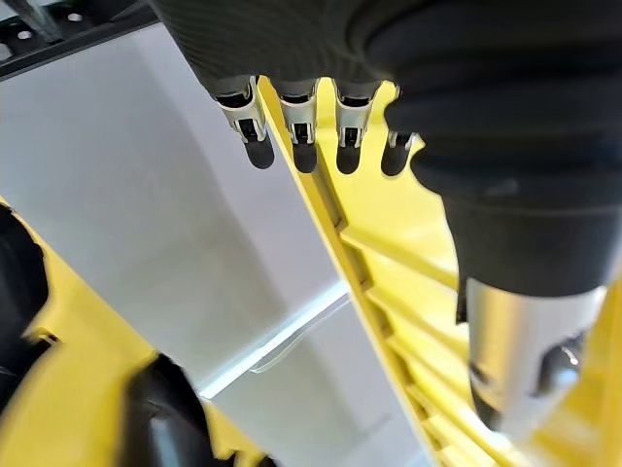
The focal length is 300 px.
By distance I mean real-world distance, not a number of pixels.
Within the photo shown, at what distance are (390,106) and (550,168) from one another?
35 mm

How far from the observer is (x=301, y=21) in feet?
0.205

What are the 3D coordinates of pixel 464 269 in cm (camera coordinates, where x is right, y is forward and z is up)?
(3.5, 7.3, -0.4)

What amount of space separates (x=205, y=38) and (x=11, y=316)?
21.4 centimetres

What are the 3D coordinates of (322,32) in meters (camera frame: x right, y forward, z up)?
(0.001, 0.065, 0.046)

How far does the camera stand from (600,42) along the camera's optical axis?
0.042 metres

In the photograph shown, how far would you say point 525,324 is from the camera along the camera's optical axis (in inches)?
2.49

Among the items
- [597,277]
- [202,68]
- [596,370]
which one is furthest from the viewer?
[596,370]

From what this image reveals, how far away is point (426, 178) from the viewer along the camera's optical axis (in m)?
0.068

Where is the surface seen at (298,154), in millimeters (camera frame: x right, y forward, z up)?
(-12, 185, 59)

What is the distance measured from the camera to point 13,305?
18.6 centimetres

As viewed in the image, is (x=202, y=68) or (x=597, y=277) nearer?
(x=597, y=277)

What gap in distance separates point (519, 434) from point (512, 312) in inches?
1.83

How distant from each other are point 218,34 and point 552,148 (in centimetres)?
7.4

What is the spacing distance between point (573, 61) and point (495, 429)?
90 millimetres

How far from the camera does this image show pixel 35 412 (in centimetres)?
19.4

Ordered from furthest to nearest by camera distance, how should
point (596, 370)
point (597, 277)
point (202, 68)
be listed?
point (596, 370)
point (202, 68)
point (597, 277)

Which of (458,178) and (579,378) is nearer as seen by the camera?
(458,178)

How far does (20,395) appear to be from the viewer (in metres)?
0.188

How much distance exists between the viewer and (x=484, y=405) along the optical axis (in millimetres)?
85

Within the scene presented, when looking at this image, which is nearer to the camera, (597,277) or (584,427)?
(597,277)

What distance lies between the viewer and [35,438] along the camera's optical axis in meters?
0.192

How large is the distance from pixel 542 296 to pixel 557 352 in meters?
0.019
